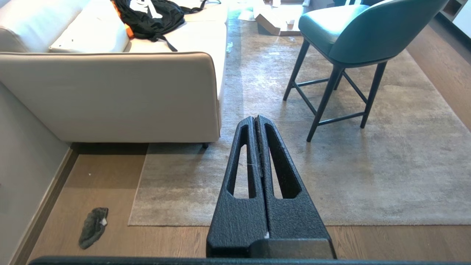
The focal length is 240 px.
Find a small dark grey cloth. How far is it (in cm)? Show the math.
Position in the image: (94, 226)
Endpoints: (83, 223), (104, 232)
Span in pixels = sqrt((104 - 83)**2 + (232 - 223)**2) = 23 px
Physical span ~ 11.2 cm
Distance from the camera = focal length * physical span / span in pixels = 240 * 11.2 / 23 = 116.9 cm
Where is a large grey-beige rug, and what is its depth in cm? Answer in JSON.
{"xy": [368, 176], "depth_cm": 127.3}
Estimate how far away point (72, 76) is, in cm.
89.1
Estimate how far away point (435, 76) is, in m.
1.799
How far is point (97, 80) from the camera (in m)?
0.911
